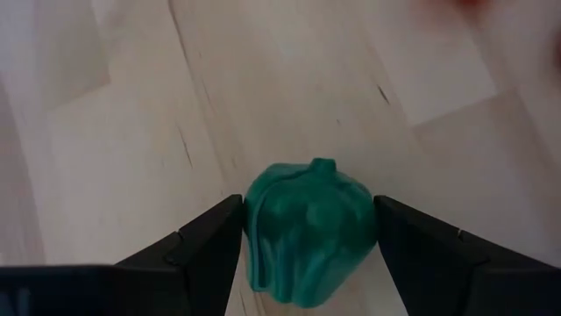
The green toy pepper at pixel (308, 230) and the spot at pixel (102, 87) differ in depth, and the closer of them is the green toy pepper at pixel (308, 230).
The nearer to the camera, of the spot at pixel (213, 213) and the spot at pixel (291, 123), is the spot at pixel (213, 213).
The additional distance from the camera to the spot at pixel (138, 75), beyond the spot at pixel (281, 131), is 21mm.
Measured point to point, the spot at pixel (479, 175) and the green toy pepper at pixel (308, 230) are 81mm apart.
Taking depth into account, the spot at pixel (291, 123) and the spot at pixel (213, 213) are 70mm apart.
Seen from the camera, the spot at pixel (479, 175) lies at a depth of 121mm.
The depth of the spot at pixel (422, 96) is 129mm.
